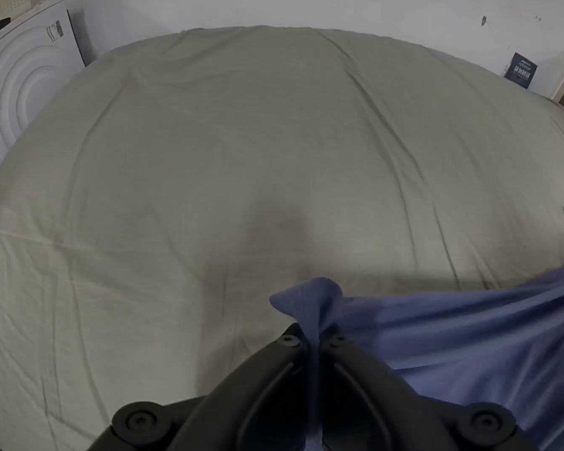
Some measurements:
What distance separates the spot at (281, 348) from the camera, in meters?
It's about 0.084 m away.
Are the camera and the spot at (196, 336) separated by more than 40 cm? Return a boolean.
False
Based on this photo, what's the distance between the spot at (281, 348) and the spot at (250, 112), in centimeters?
The distance is about 28.3 cm.
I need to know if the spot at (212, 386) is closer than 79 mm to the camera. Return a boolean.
False
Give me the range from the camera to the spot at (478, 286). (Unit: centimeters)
Close to 16.5 cm.
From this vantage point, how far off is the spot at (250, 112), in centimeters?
Around 28.8 cm.
